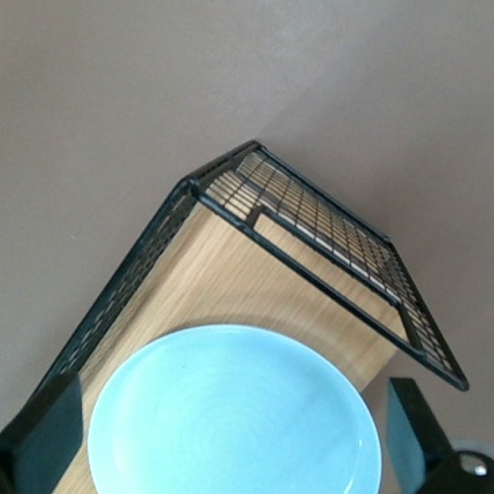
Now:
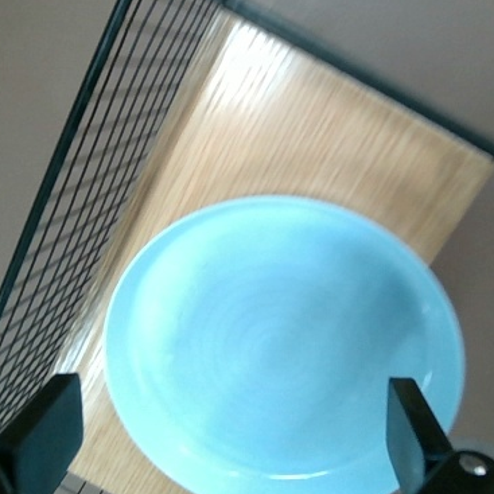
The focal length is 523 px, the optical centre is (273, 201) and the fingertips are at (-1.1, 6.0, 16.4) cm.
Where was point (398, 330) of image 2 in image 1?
[332, 437]
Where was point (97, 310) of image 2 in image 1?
[97, 377]
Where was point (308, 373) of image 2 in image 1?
[257, 462]
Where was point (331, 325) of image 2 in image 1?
[281, 426]
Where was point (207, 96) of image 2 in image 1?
[202, 239]
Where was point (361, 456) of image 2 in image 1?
out of view
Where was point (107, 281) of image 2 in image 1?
[106, 360]
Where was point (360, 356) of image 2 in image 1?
[301, 453]
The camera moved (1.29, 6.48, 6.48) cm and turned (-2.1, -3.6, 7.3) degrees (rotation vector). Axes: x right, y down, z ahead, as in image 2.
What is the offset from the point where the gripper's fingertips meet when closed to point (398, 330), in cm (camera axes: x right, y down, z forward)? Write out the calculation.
In image 1: (332, 437)
Lens distortion: small
Corrected for the turn = (332, 437) rotated by (2.1, 3.6, -7.3) degrees = (393, 405)
Parallax in y = 405 − 330 = 75 px
Pixels from centre = 405 − 201 = 204 px
Depth = (focal length × move down − pixels from centre × move ahead) ÷ parallax = (523 × 6.48 − 204 × 6.48) ÷ 75 = (3389.04 − 1321.92) ÷ 75 = 2067.12 ÷ 75 = 27.6 cm
Right of the camera = (x − centre x) × depth ÷ focal length = (398 − 273) × 27.6 ÷ 523 = 6.6 cm
Down from the camera = (y − centre y) × depth ÷ focal length = (330 − 201) × 27.6 ÷ 523 = 6.8 cm
Offset = (right, down, depth) − fingertips = (6.6, 6.8, 27.6) − (-1.1, 6.0, 16.4) = (7.7, 0.8, 11.2) cm
Between the fingers? no
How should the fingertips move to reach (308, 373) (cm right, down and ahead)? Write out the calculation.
In image 1: (257, 462)
Lens distortion: small
Corrected for the turn = (257, 462) rotated by (2.1, 3.6, -7.3) degrees = (321, 437)
Parallax in y = 437 − 373 = 64 px
Pixels from centre = 437 − 201 = 236 px
Depth = (focal length × move down − pixels from centre × move ahead) ÷ parallax = (523 × 6.48 − 236 × 6.48) ÷ 64 = (3389.04 − 1529.28) ÷ 64 = 1859.76 ÷ 64 = 29.1 cm
Right of the camera = (x − centre x) × depth ÷ focal length = (308 − 273) × 29.1 ÷ 523 = 1.9 cm
Down from the camera = (y − centre y) × depth ÷ focal length = (373 − 201) × 29.1 ÷ 523 = 9.6 cm
Offset = (right, down, depth) − fingertips = (1.9, 9.6, 29.1) − (-1.1, 6.0, 16.4) = (3.0, 3.6, 12.7) cm
Between the fingers? no
